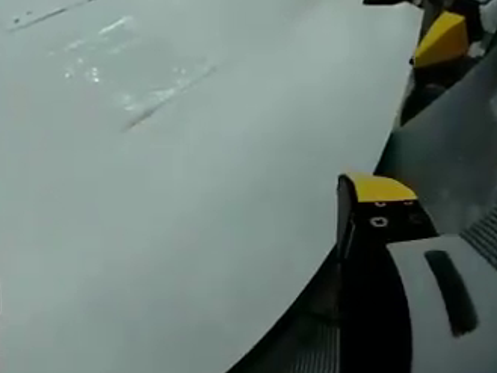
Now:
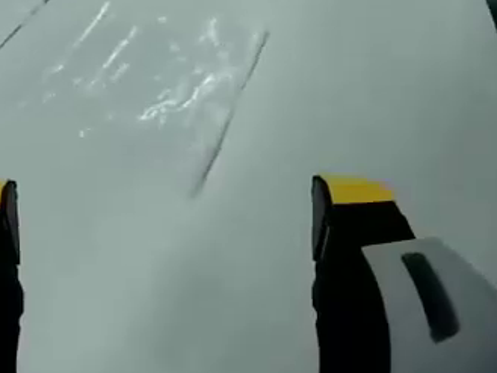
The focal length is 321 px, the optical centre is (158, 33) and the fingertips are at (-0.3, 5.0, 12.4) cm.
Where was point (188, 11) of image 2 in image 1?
[178, 40]
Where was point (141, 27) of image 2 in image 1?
[144, 39]
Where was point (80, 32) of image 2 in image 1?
[102, 28]
